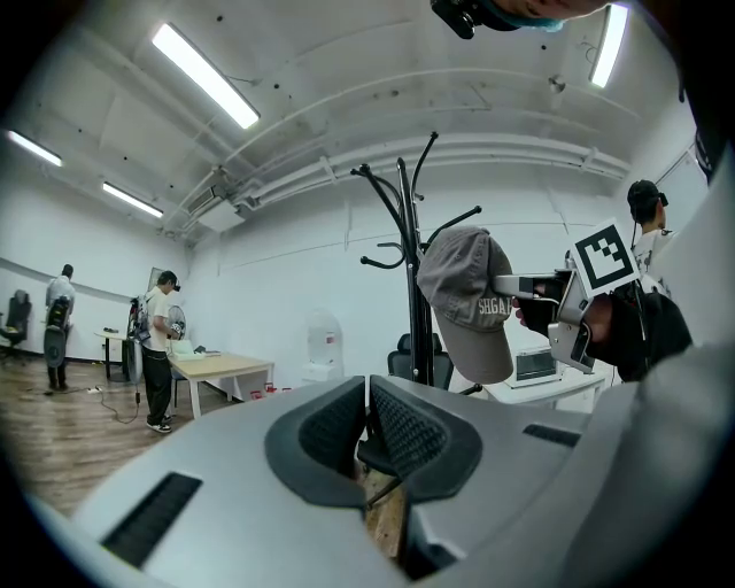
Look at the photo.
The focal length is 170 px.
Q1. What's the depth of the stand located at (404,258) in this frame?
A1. Maybe 44 centimeters.

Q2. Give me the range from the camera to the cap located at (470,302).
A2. Around 22 centimeters.

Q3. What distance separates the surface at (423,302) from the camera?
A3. I'd say 39 centimeters.

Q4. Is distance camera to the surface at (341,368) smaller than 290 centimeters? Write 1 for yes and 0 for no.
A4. 1

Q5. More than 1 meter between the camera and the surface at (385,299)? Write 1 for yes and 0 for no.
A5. 1

